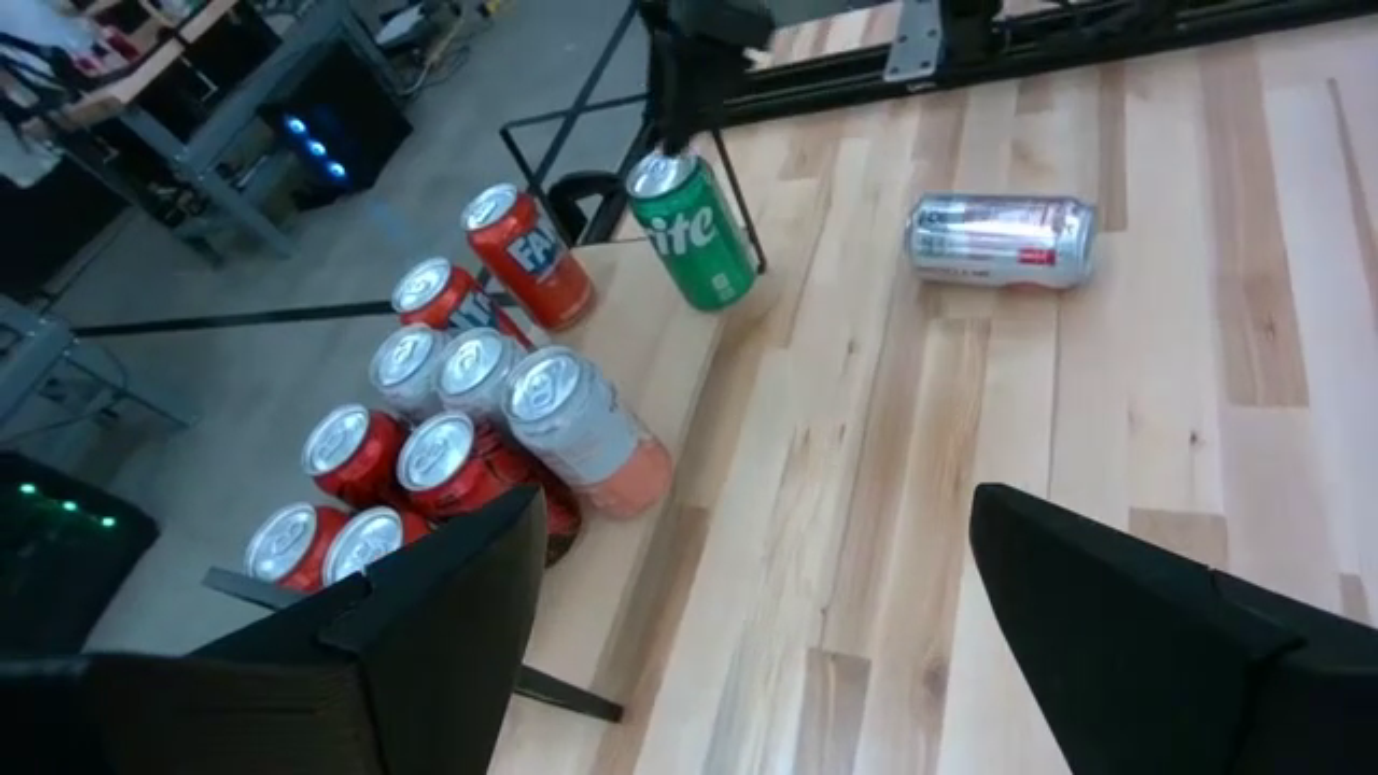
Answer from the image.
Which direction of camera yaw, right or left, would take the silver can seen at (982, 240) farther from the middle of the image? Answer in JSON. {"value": "left"}
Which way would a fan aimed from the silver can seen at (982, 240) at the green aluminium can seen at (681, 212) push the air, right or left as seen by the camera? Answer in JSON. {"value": "left"}
